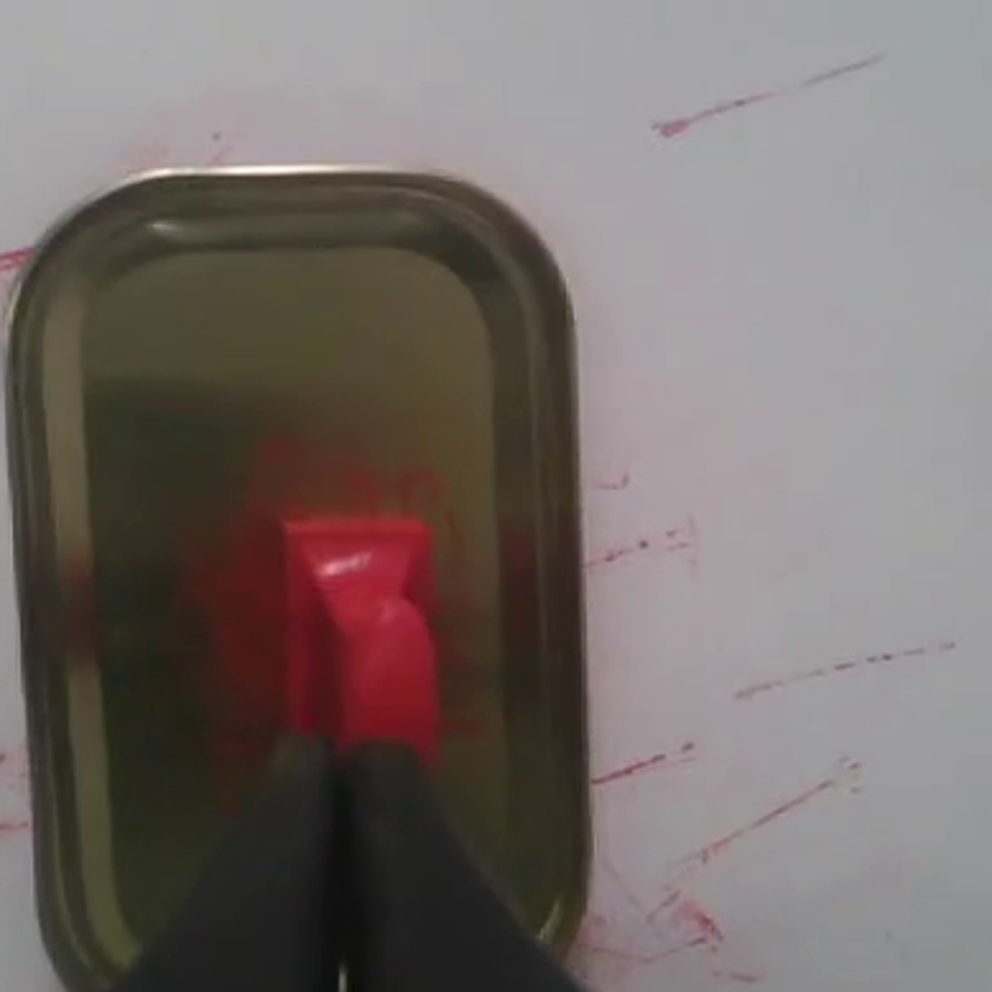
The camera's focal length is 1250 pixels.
Determine the left-right offset of the gold tray @ x=116, y=383 from the fingertips. Give it in cm. Just the number. Count left as positive.
3.3
Compute the depth of the gold tray @ x=116, y=383 in camera coordinates. Give it in cm. Just the number.
20.0
